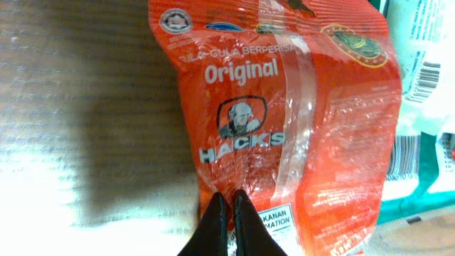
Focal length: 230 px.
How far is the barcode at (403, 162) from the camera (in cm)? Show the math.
True size ≈ 3.1 cm
Endpoints: (402, 179), (405, 136)
Size in the image = √((405 − 402)² + (179 − 136)²) = 43 px
Depth = focal length × true size / size in the image = 230 × 3.1 / 43 = 16.6 cm
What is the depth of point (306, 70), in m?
0.078
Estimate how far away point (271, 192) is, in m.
0.095
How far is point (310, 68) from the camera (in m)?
0.079
